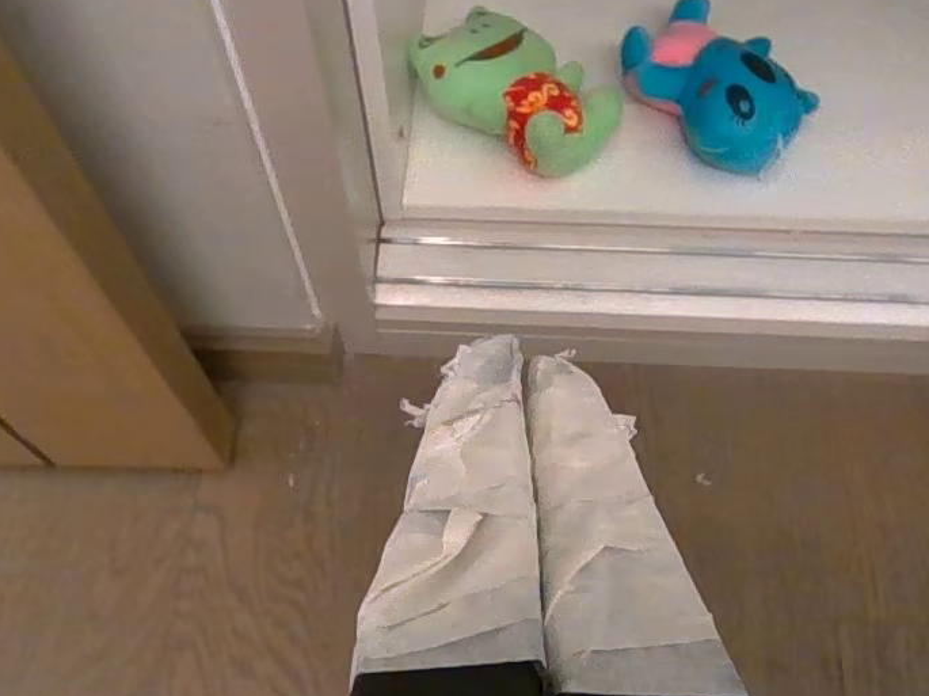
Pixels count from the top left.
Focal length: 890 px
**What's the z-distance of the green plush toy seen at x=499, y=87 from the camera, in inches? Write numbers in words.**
thirty inches

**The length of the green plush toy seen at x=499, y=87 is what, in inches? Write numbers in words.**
seven inches

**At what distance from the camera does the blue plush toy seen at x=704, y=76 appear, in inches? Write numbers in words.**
twenty-nine inches

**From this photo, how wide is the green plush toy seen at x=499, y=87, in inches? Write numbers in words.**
four inches

